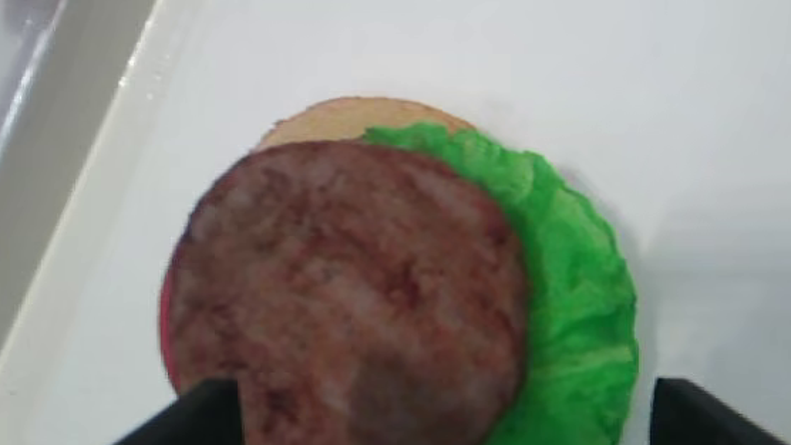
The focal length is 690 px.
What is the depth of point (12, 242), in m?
0.220
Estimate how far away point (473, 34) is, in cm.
19.3
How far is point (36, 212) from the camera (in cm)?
22.1
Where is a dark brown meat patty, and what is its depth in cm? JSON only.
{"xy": [346, 279], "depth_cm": 15.4}
